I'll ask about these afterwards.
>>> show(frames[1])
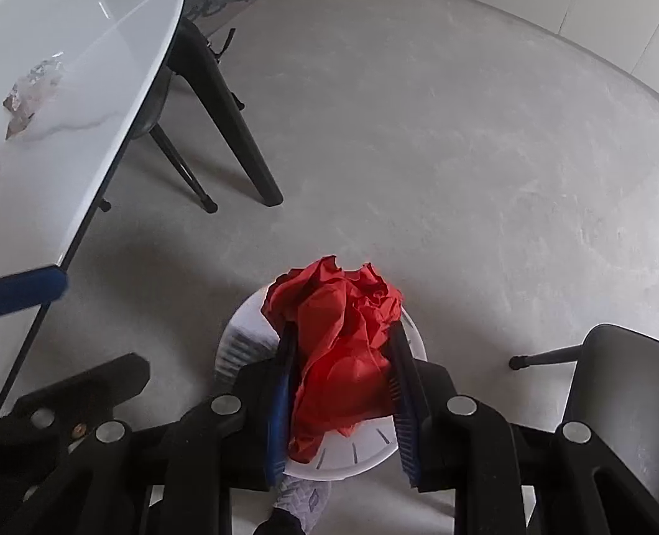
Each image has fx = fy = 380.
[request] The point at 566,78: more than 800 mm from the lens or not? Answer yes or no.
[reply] yes
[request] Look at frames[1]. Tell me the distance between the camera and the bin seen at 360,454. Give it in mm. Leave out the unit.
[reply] 438
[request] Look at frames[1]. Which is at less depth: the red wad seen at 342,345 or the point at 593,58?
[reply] red wad seen at 342,345
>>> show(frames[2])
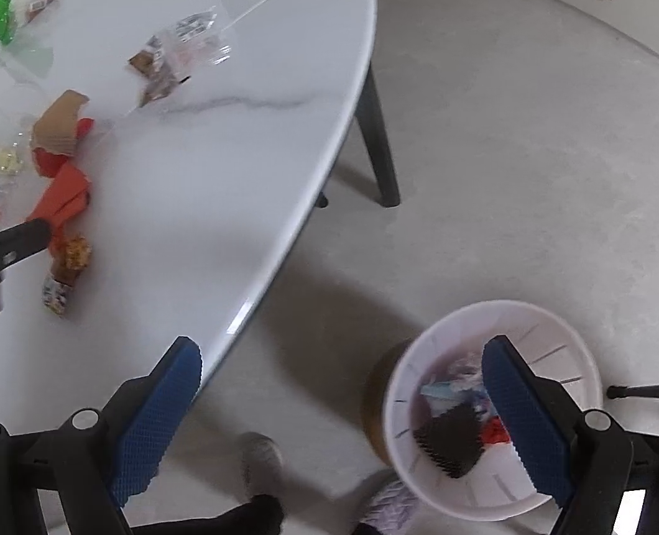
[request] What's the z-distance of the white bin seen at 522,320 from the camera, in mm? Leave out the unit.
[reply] 427
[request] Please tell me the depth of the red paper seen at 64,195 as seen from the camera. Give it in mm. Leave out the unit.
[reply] 259
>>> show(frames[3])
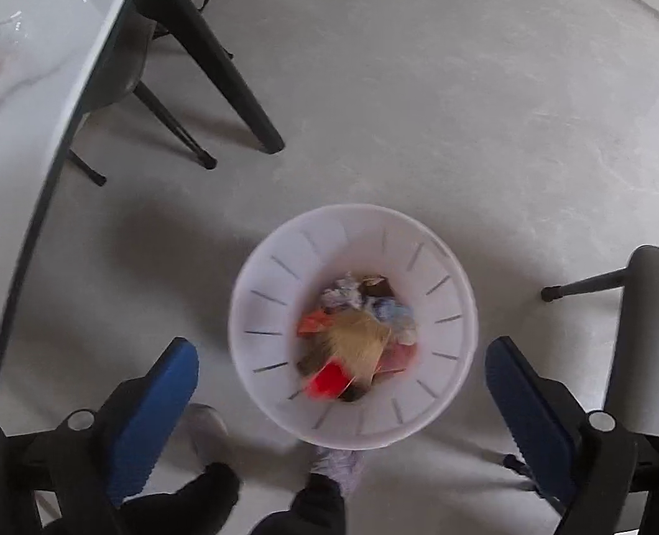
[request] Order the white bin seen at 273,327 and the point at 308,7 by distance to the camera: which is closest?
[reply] white bin seen at 273,327
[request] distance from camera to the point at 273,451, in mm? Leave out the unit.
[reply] 858
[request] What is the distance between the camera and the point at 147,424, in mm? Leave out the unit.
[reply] 86
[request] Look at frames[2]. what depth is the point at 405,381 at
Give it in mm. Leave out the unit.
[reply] 448
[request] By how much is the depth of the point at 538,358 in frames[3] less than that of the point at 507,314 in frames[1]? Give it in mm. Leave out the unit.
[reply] 133
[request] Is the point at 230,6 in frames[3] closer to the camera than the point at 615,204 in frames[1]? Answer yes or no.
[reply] no
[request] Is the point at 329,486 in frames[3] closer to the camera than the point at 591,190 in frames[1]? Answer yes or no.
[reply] yes
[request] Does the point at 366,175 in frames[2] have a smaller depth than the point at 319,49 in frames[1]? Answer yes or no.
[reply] yes
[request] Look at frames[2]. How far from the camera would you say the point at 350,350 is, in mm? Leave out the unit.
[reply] 942
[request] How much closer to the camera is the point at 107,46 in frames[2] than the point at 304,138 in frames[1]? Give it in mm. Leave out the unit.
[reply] 814
